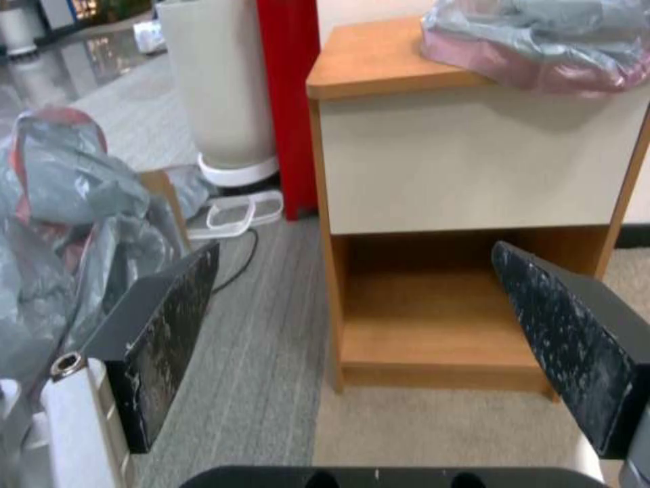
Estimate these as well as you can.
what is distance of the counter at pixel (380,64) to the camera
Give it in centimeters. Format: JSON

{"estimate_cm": 40}

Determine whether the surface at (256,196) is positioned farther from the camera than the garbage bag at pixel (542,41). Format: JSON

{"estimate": true}

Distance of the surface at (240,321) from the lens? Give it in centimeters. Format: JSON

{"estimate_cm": 78}

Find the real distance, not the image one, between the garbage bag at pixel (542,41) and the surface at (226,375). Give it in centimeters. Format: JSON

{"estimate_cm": 66}

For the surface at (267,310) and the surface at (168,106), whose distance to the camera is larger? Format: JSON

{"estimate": "surface at (168,106)"}

